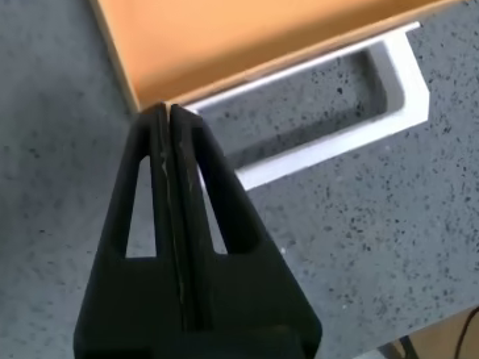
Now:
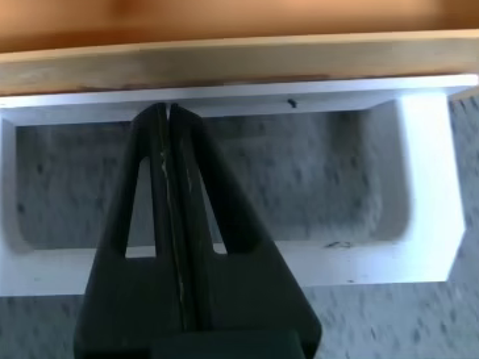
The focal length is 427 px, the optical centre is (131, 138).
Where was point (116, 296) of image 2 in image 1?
on the gripper
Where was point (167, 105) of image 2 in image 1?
on the gripper
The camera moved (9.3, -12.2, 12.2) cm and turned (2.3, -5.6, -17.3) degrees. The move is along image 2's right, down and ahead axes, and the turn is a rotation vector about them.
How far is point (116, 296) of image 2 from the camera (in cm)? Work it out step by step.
Match in image 1: it moves with the camera, so can't triangulate
Depth ≈ 7.0 cm
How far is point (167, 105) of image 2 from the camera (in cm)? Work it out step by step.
Match in image 1: it moves with the camera, so can't triangulate
Depth ≈ 11.5 cm
